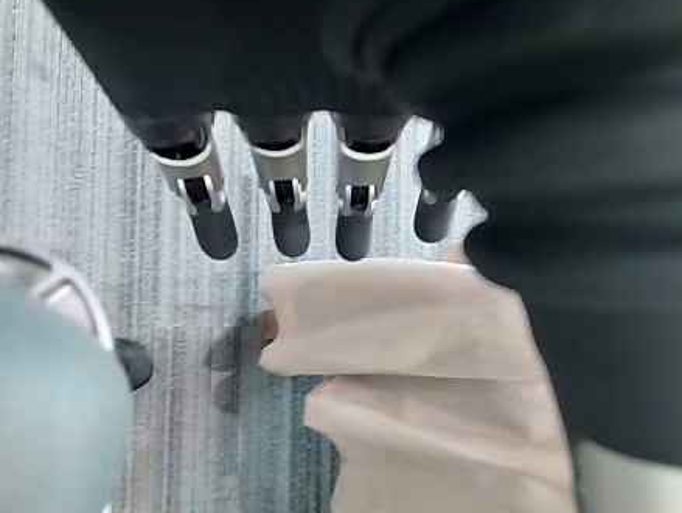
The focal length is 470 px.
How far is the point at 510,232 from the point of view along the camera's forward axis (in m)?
0.065

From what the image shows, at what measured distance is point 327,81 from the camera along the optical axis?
8.5 centimetres

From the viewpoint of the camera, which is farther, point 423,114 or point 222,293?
point 222,293

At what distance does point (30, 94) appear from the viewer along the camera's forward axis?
537 millimetres

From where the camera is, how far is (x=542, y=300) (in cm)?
6.5

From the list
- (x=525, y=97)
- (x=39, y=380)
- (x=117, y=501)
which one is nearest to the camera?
(x=525, y=97)

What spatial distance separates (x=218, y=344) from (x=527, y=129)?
59.2cm

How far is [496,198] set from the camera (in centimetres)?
6.3

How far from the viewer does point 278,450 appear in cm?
63.2

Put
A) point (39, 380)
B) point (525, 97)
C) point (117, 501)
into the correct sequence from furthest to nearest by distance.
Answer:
point (117, 501), point (39, 380), point (525, 97)

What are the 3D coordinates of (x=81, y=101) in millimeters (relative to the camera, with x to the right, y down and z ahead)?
(-311, -184, 560)

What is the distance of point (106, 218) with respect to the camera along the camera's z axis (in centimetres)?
55.6

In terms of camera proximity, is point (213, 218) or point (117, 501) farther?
point (117, 501)

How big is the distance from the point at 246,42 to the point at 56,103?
23.13 inches

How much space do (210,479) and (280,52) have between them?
62.3 centimetres

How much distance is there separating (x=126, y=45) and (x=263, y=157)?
69 millimetres

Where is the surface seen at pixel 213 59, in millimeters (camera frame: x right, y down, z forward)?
(-21, -32, 79)

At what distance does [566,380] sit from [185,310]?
0.571m

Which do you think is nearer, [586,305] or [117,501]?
[586,305]

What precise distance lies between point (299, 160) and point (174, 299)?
1.588ft

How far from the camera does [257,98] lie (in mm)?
89

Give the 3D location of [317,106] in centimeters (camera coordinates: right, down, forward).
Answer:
(-0.5, -2.9, 9.3)

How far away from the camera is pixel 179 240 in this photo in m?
0.593
